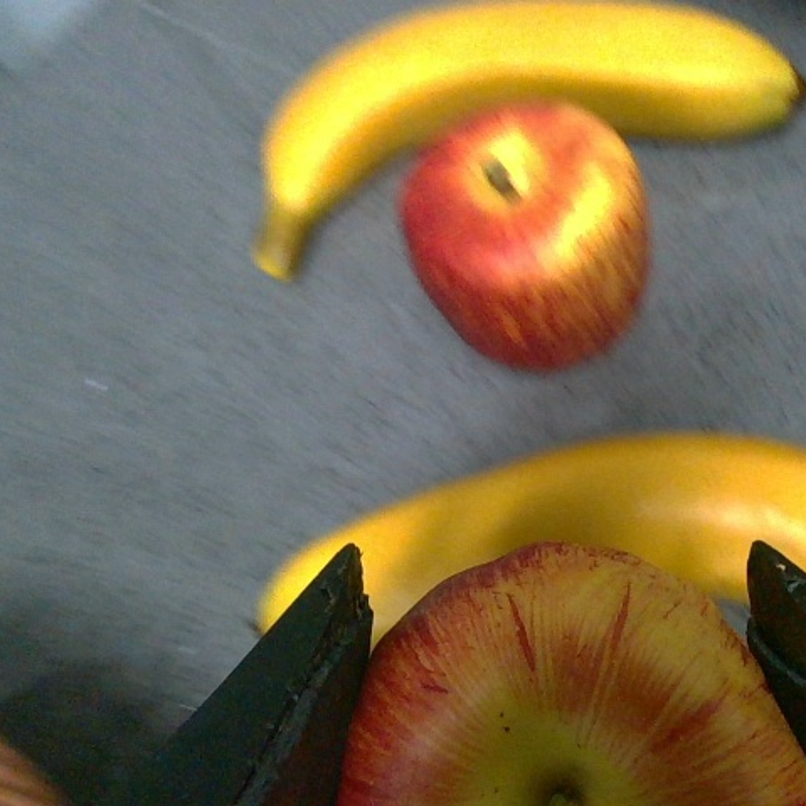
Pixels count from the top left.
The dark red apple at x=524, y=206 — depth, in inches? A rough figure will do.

7 in

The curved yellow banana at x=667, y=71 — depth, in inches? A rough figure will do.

8 in

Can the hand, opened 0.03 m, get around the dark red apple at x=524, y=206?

nope

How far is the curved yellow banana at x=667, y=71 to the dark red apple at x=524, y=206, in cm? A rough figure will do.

9 cm

